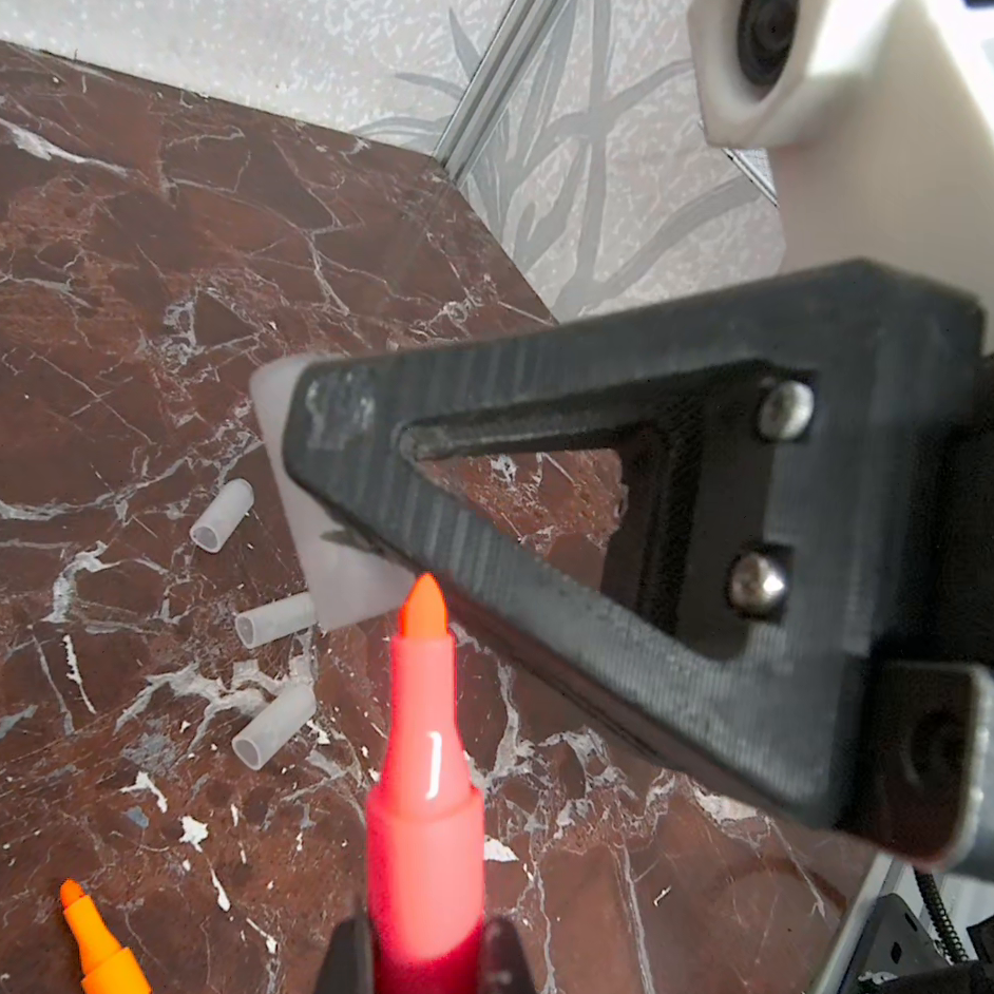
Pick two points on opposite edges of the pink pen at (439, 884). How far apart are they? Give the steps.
Real span ≈ 1.4 cm
Opposite edges: (368, 884), (483, 884)
Apparent span = 483 − 368 = 115 px
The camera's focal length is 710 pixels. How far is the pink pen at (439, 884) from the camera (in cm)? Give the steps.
Depth = focal length × real span ÷ apparent span = 710 × 1.4 ÷ 115 = 8.6 cm
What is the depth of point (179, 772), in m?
0.27
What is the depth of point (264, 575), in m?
0.34
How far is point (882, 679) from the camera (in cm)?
8.2
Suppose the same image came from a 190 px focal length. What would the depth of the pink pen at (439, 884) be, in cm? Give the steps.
Depth = focal length × real span ÷ apparent span = 190 × 1.4 ÷ 115 = 2.3 cm
